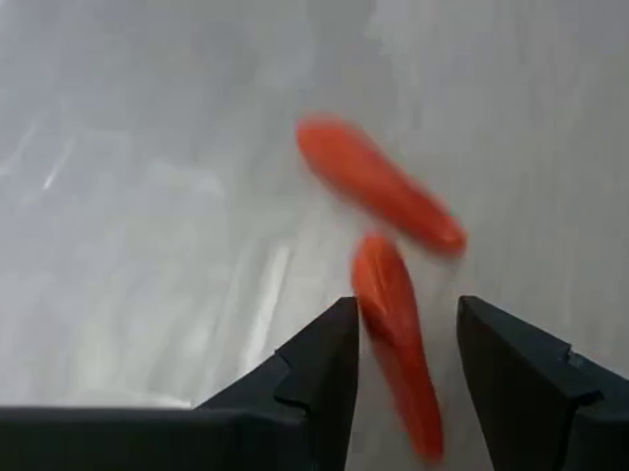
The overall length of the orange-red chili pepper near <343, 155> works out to 6.5 centimetres.
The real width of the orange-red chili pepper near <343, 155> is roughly 1.5 centimetres.
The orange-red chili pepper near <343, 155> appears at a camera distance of 13.3 centimetres.
